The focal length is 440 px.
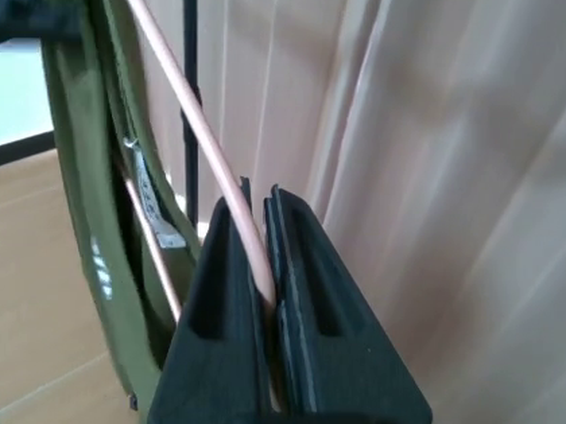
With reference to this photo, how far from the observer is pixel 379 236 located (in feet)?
2.773

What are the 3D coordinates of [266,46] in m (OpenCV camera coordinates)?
(-0.032, -0.308, 0.819)

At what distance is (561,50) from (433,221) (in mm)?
307

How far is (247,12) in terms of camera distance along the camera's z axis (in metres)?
0.791

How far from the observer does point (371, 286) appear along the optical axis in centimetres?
93.9

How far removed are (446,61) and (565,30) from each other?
0.132 meters

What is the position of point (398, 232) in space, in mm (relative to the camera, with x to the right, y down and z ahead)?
(203, 37, 807)

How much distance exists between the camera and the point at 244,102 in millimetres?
929

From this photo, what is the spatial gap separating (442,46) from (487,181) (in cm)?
19.5

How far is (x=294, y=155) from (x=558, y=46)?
18.78 inches

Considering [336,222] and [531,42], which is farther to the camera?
[336,222]

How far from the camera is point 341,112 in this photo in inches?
30.02

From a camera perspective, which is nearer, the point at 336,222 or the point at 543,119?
the point at 543,119

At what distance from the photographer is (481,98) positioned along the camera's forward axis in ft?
1.958

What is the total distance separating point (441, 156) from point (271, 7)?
37.8 centimetres

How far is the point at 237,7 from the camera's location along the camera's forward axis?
802 millimetres

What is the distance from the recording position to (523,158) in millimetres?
597

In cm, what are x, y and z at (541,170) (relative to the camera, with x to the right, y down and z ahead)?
(32.2, -5.2, 58.9)

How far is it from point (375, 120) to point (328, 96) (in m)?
0.094

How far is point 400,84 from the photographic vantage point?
66.3 cm
